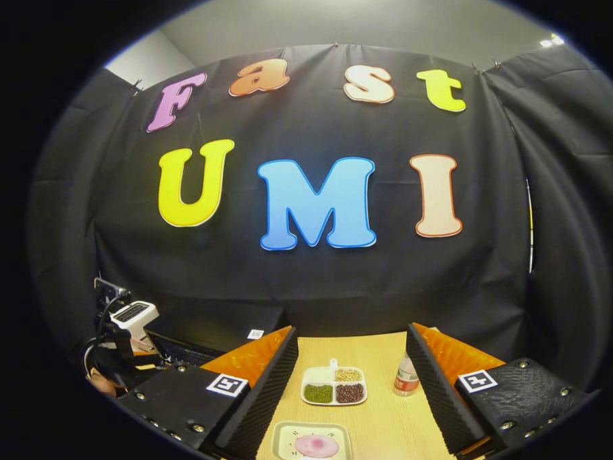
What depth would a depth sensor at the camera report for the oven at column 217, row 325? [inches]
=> About 17.9 inches
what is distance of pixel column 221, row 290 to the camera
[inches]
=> About 25.6 inches
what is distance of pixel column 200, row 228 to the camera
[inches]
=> About 25.2 inches
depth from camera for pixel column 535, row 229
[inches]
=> About 17.5 inches
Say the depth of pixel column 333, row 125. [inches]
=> About 23.1 inches
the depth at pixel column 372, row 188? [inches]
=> About 22.8 inches
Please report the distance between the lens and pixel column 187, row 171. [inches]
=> About 24.9 inches
